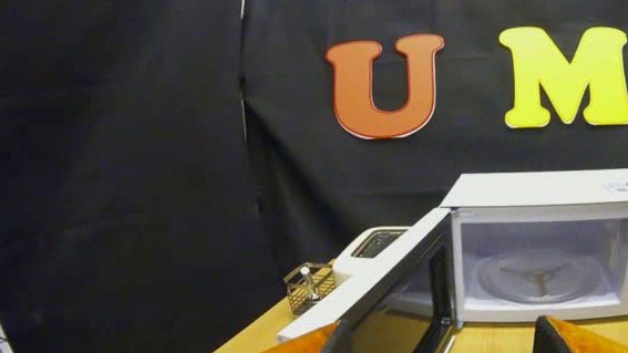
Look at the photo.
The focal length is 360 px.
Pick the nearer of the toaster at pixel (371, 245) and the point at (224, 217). toaster at pixel (371, 245)
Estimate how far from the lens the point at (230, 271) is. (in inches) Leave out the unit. 35.9
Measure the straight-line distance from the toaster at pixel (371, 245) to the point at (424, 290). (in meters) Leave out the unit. 0.167
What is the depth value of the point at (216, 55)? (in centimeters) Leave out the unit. 89.4
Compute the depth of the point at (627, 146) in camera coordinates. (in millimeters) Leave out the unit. 566
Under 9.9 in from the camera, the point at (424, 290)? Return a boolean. false
